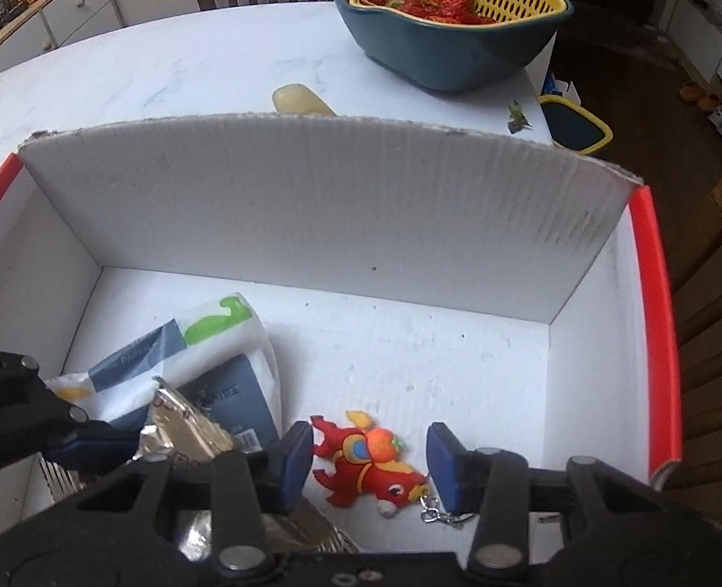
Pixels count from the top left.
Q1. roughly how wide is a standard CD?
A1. A standard CD is about 12 cm across.

Q2. Based on this photo, what's the distance between the spot at pixel (557,288) and the table seen at (147,71)?
A2. 44.7 cm

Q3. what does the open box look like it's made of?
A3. Cardboard

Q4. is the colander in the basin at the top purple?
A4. No, it's yellow.

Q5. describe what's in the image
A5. A gripper reaches over an open box on a white table, with a small red animal keychain and some shiny packets inside and a basin in the background.

Q6. Say the depth of the table seen at (147,71).
A6. 38.6 cm

